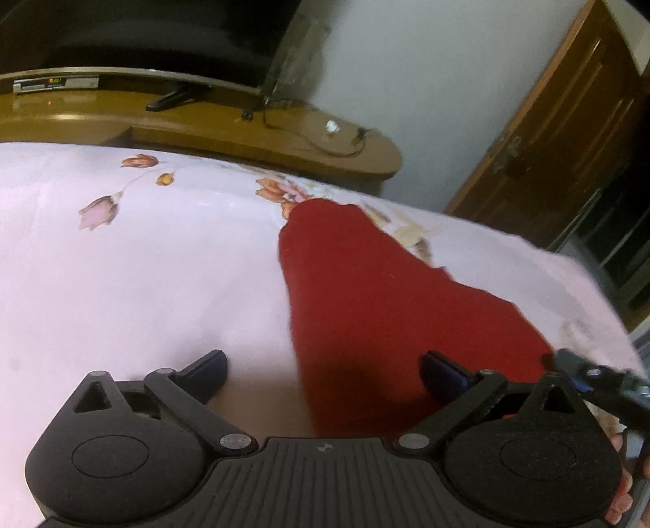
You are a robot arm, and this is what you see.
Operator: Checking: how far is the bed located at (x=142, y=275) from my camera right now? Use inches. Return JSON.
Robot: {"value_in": 6.8}
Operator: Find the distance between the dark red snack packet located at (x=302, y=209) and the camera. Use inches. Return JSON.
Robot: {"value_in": null}
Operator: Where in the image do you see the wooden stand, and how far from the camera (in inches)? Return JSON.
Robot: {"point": [244, 121], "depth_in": 23.4}
